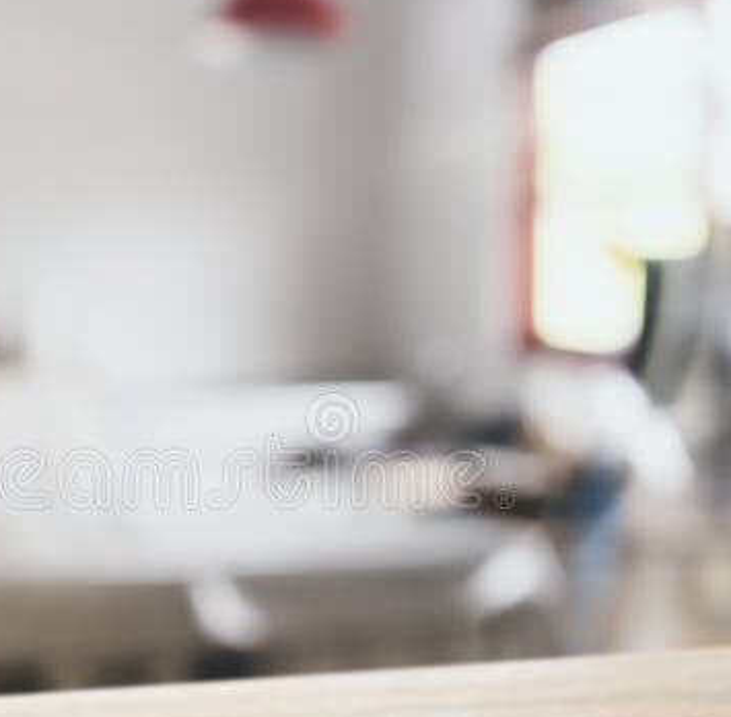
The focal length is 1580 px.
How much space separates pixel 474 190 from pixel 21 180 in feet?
6.23

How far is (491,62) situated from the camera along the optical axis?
211 inches

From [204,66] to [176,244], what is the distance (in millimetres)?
720

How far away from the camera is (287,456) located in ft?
13.0

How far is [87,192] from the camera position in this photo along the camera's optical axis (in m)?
6.33

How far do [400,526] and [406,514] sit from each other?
0.40 feet

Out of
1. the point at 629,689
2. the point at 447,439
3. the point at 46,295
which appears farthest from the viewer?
the point at 46,295

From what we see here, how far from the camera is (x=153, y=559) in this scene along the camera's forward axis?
91.0 inches

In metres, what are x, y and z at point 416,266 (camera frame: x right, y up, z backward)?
(0.19, 0.35, -6.18)

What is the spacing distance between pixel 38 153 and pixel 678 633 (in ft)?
11.3

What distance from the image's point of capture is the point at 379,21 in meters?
6.46

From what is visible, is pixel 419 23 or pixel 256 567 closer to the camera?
pixel 256 567

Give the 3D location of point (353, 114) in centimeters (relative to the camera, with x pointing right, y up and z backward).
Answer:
(-6, 99, -656)

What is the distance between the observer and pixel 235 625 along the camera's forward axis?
7.48 feet

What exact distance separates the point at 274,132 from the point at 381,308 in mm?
840

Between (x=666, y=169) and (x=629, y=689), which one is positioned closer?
(x=629, y=689)

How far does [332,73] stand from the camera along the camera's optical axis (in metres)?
6.54

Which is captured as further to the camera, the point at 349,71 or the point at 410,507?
the point at 349,71

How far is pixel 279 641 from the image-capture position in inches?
90.5

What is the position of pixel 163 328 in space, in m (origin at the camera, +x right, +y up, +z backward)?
(-0.82, 0.12, -6.42)

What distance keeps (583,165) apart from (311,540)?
2616mm

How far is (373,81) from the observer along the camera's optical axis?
258 inches

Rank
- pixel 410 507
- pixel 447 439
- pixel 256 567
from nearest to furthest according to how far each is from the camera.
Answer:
pixel 256 567 < pixel 410 507 < pixel 447 439
